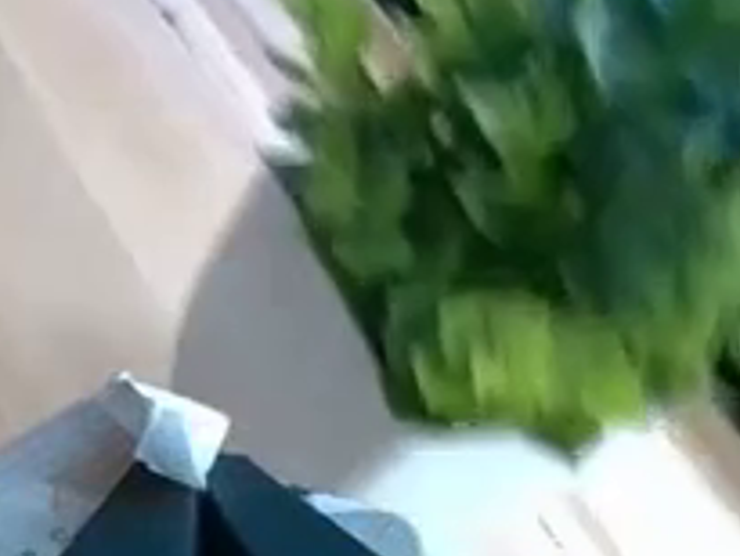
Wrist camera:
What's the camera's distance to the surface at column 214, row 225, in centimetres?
Roughly 32.2 cm.

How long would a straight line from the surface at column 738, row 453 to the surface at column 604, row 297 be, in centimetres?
Roughly 22.4 cm.

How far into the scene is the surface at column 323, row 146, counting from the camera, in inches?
Roughly 7.9 in.

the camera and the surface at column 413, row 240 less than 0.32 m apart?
Yes.

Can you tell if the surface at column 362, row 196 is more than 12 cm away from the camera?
Yes.

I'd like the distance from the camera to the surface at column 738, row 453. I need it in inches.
Roughly 15.1 in.

